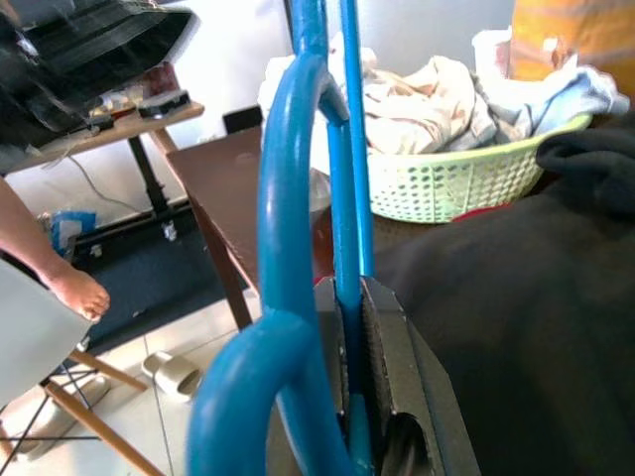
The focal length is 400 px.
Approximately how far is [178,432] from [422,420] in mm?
1261

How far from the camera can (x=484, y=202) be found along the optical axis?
1.085ft

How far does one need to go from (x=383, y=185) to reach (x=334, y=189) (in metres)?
0.233

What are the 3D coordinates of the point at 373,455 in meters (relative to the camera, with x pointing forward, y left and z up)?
(0.068, -0.010, -0.038)

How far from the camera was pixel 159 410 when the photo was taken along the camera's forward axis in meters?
1.192

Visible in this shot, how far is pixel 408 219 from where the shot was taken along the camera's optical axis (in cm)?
35.1

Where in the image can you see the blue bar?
[342, 249]

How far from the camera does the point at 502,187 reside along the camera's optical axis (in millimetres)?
323

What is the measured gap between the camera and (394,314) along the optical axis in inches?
3.23

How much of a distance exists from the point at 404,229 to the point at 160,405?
3.711ft

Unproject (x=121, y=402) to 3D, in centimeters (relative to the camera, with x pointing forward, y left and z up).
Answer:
(123.3, 59.7, -52.1)

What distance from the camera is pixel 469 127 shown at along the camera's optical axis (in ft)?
1.419

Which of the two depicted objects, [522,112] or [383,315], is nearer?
[383,315]

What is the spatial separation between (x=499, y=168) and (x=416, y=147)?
12.6 centimetres

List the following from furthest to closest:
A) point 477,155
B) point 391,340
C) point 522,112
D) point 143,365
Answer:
point 143,365 → point 522,112 → point 477,155 → point 391,340

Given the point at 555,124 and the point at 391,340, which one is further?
the point at 555,124

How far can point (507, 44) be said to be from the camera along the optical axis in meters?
0.461

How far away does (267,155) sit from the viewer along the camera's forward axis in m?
0.060
